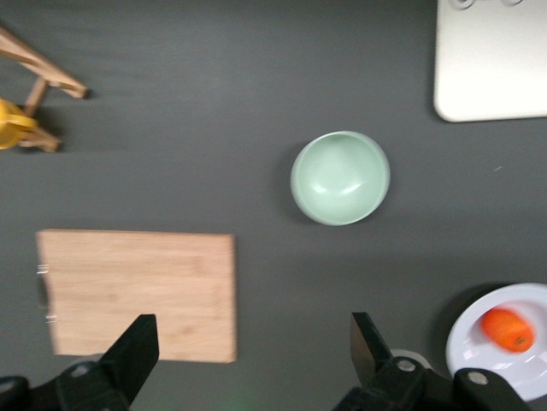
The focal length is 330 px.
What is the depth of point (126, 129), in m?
0.528
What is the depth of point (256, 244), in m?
0.560
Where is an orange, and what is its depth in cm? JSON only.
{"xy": [506, 330], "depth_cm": 51.7}
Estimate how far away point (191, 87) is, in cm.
51.0
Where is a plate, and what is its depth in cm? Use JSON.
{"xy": [479, 354], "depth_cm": 57.2}
